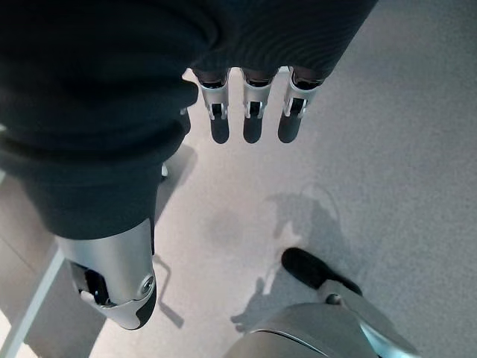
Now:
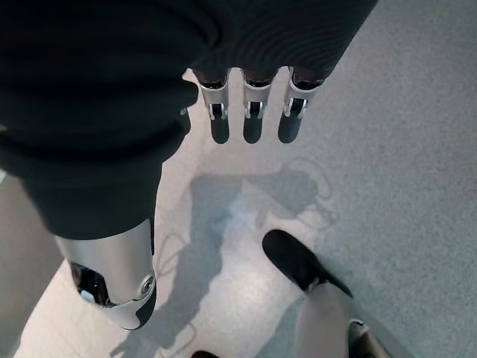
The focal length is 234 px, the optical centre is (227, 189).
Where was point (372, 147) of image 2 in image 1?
[355, 173]
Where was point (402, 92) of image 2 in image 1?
[371, 129]
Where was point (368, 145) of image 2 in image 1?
[352, 172]
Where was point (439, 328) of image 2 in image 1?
[433, 311]
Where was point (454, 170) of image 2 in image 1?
[421, 184]
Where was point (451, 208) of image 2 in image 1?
[424, 214]
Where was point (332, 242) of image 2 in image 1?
[336, 252]
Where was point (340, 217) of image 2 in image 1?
[340, 231]
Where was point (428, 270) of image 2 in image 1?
[416, 265]
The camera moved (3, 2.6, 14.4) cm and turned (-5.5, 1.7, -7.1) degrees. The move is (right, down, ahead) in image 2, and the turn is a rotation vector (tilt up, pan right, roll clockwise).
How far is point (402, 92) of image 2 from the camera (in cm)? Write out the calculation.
In image 1: (371, 129)
Lens distortion: small
With the camera's turn undone = (371, 129) rotated by (5.5, -1.7, 7.1) degrees = (373, 124)
Disparity in y = 124 − 92 = 32 px
Pixels from centre = 124 − 189 = -65 px
Depth = (focal length × move down − pixels from centre × move ahead) ÷ disparity = (234 × 2.6 − (-65) × 14.4) ÷ 32 = (608.4 − (-936)) ÷ 32 = 1544.4 ÷ 32 = 48.3 cm
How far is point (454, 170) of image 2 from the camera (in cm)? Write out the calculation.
In image 1: (421, 184)
Lens distortion: small
With the camera's turn undone = (421, 184) rotated by (5.5, -1.7, 7.1) degrees = (410, 185)
Disparity in x = 410 − 454 = -44 px
Pixels from centre = 410 − 227 = 183 px
Depth = (focal length × move right − pixels from centre × move ahead) ÷ disparity = (234 × 3 − 183 × 14.4) ÷ (-44) = (702 − 2635.2) ÷ (-44) = -1933.2 ÷ (-44) = 43.9 cm
